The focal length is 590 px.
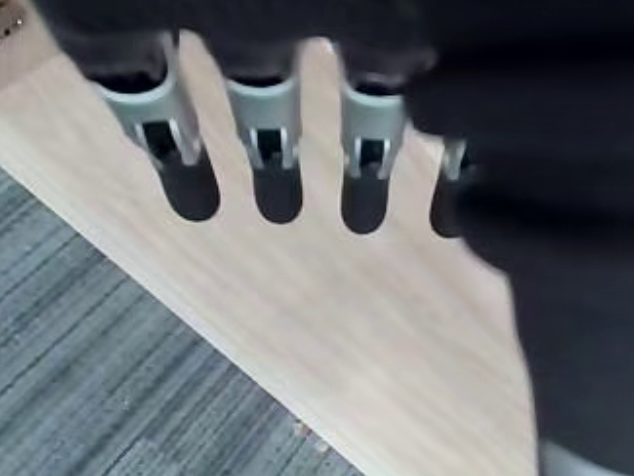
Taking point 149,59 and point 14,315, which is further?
point 14,315

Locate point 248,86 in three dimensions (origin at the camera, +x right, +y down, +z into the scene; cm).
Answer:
(-1.5, -3.3, 14.0)

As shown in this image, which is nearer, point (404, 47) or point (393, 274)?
point (404, 47)

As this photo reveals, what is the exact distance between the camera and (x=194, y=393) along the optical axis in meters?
0.595

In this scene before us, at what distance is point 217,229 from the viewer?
1.974ft

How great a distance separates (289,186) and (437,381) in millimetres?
494

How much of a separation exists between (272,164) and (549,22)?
0.137 m

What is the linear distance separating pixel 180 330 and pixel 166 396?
0.229ft

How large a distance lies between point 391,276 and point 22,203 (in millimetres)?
374

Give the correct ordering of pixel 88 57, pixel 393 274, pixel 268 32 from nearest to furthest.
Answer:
pixel 268 32, pixel 88 57, pixel 393 274

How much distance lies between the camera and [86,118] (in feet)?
1.950

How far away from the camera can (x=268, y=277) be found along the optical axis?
0.602 m

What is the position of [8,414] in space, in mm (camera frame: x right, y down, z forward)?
(-275, 159, 534)

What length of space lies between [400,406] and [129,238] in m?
0.318

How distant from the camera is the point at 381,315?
2.074 ft

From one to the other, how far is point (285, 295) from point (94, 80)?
0.489m

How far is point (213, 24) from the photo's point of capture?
74 millimetres

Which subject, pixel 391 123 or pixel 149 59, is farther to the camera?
pixel 391 123

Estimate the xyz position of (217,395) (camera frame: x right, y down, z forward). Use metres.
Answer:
(-0.103, 0.162, 0.603)

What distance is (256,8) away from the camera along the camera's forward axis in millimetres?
69

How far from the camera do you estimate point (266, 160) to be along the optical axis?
0.564ft

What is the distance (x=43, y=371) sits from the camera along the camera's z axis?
1.826ft

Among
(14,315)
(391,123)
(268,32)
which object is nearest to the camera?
(268,32)
